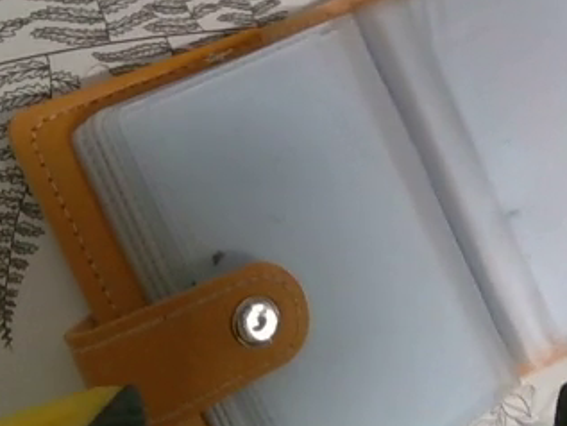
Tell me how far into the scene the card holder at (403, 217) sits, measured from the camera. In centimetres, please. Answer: 15.6 centimetres.
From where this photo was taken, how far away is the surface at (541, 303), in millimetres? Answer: 163 millimetres.
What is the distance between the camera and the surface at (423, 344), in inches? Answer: 6.1 inches.
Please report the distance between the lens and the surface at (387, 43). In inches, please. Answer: 6.2 inches.
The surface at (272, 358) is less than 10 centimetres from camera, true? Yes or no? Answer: No.
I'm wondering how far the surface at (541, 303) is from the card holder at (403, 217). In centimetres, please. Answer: 4.0 centimetres.
